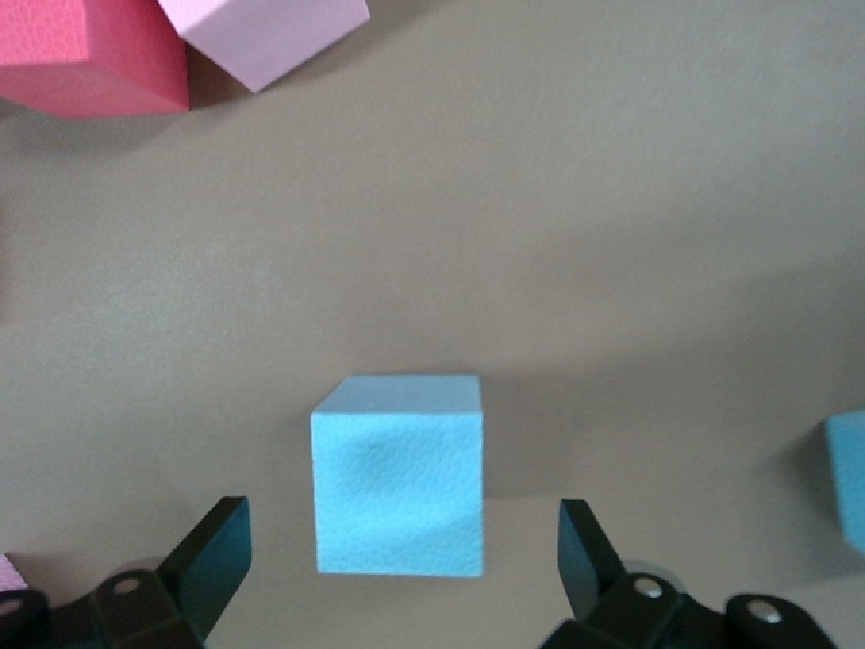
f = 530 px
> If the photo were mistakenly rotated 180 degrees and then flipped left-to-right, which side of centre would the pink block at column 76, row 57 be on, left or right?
Left.
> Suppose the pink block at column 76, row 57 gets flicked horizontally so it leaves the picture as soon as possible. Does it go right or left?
Left.
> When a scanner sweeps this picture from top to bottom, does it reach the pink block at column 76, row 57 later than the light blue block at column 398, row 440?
No.
